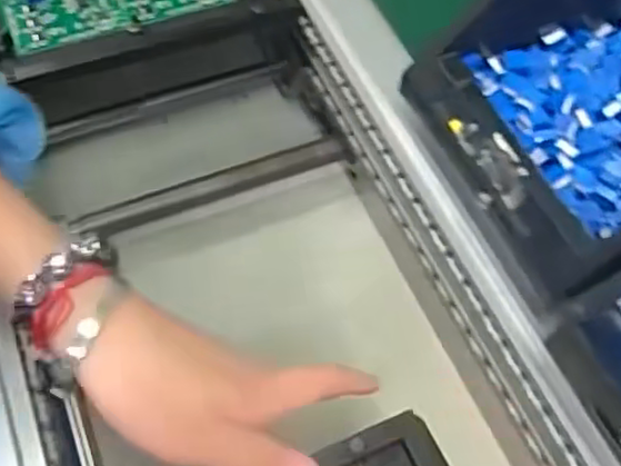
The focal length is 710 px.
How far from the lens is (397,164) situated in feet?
1.48

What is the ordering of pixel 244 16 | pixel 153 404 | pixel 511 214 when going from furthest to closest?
pixel 244 16, pixel 511 214, pixel 153 404

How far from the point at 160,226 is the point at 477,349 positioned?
23.9cm

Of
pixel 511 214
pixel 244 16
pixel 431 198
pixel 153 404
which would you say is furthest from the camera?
pixel 244 16

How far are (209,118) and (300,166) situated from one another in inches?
3.89

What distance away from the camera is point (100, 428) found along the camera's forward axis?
43.8 centimetres

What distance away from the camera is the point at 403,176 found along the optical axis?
1.475 ft

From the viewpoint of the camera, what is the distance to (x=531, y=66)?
42.8 cm

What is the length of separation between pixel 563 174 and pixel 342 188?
0.19 meters

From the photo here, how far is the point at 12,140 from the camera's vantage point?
347 mm

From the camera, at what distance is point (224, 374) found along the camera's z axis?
30.1 cm

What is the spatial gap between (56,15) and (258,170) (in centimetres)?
18.0

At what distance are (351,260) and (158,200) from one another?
0.15 m

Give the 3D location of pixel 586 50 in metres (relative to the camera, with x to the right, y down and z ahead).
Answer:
(0.167, -0.112, 0.443)

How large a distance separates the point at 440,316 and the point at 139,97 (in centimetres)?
28.5

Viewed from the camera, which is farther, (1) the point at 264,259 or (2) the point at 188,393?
(1) the point at 264,259

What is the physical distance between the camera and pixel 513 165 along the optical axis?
377mm

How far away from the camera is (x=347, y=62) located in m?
0.47

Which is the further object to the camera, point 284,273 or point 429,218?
point 284,273

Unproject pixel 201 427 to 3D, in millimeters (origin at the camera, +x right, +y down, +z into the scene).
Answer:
(-43, 76, 285)

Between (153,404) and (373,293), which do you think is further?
(373,293)

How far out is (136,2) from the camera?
0.48 m

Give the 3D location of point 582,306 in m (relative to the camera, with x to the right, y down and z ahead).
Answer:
(0.119, 0.031, 0.331)
